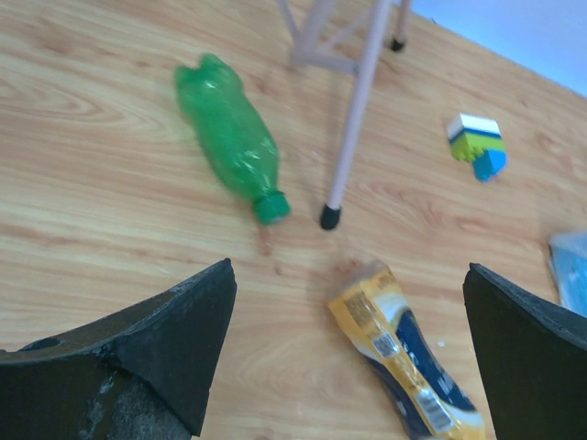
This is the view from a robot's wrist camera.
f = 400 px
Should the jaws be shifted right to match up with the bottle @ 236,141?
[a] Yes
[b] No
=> [b] No
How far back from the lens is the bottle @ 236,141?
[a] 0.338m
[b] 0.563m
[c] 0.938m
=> [a] 0.338m
